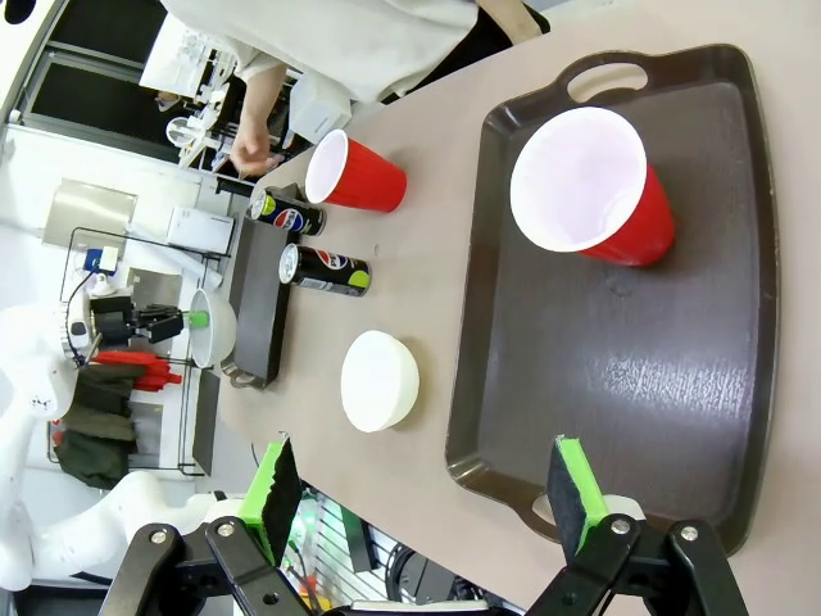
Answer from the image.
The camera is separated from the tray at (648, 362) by 0.32 meters.
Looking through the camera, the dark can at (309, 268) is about 0.57 meters away.
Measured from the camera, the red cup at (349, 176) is 0.53 meters away.
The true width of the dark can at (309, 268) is 0.05 meters.
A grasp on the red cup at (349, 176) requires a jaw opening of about 0.08 meters.
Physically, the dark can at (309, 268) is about 0.12 meters in length.
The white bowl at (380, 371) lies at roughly 0.51 meters from the camera.
